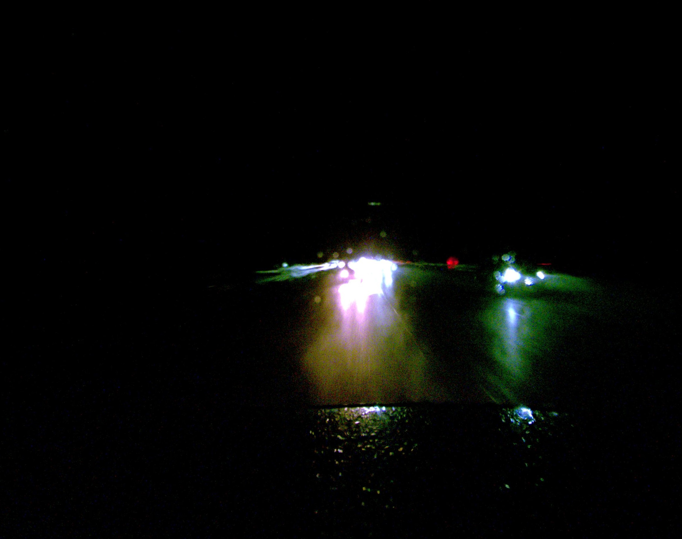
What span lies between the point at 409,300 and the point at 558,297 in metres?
5.78

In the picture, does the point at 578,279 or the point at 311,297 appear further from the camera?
the point at 578,279

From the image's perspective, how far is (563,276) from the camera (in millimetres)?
17872

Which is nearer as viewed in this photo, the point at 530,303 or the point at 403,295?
the point at 530,303

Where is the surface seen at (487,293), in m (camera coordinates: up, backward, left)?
(-1.09, -12.49, -6.74)

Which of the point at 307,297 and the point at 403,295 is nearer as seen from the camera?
the point at 403,295

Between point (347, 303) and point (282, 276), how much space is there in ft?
36.2

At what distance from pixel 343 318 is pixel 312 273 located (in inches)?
1063

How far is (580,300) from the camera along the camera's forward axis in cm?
950

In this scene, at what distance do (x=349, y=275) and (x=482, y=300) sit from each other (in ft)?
39.3

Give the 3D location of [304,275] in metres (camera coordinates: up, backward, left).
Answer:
(-0.64, -30.90, 3.91)

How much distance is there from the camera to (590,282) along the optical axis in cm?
1545

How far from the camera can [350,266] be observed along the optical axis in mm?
21546

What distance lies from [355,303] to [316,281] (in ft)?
43.5

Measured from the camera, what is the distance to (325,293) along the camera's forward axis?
48.9 ft

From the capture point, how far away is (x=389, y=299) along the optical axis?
11951mm

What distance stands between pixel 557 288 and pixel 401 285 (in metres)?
8.36

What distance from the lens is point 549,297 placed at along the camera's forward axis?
34.7ft

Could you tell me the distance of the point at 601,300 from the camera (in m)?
9.38

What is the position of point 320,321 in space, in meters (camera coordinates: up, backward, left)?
(-1.48, -8.13, 0.57)

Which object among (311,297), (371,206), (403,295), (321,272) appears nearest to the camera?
(403,295)

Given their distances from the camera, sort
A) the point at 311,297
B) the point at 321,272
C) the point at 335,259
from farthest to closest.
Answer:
the point at 335,259, the point at 321,272, the point at 311,297

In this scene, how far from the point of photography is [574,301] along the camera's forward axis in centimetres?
925
